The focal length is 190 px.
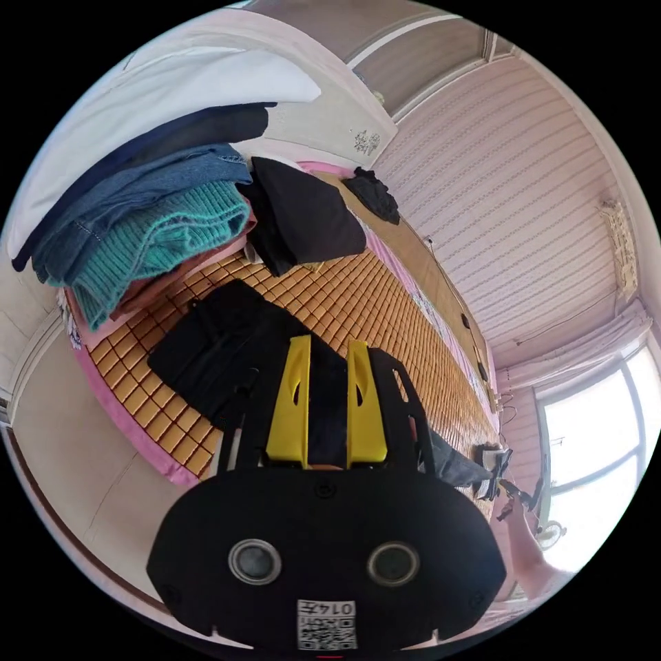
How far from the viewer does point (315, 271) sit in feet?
1.659

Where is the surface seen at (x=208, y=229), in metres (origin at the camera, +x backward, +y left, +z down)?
(-0.182, 0.147, -0.127)

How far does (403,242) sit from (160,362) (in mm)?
1382

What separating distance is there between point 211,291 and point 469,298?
2.225m

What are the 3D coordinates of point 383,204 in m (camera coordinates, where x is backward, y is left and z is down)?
(-1.166, -0.366, -0.944)

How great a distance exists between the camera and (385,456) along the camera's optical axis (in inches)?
2.37

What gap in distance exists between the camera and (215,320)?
0.961 ft

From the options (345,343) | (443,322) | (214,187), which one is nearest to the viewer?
(214,187)

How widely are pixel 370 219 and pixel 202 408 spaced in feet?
3.811

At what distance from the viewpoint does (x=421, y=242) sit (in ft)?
5.053

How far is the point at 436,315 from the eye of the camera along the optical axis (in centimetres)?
99.3

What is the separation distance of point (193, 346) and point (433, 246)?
6.649 ft

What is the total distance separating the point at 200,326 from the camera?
278mm

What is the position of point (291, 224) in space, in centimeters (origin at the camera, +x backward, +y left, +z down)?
(-32.2, 7.6, -21.0)

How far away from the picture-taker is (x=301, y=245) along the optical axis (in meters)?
0.329

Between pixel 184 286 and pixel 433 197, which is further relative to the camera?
pixel 433 197

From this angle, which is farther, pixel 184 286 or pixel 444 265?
pixel 444 265

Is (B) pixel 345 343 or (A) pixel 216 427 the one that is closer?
(A) pixel 216 427

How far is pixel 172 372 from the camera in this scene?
23.0 centimetres

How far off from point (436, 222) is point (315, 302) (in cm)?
172.8

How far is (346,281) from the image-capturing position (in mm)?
583

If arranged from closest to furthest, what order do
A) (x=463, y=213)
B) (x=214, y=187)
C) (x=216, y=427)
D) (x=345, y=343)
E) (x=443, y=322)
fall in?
(x=214, y=187) → (x=216, y=427) → (x=345, y=343) → (x=443, y=322) → (x=463, y=213)

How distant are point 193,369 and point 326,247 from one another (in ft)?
1.118
